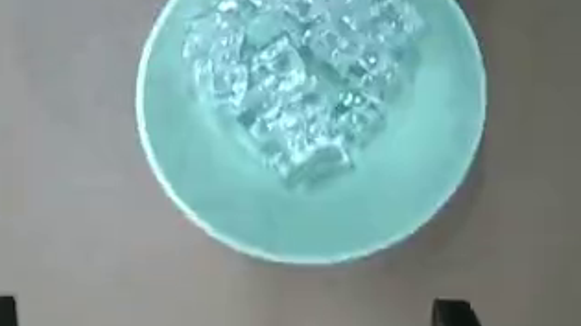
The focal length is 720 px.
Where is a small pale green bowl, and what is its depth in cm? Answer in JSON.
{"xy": [414, 168], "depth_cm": 30.4}
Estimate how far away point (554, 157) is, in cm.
33.3
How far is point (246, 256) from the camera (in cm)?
35.0
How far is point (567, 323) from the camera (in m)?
0.354
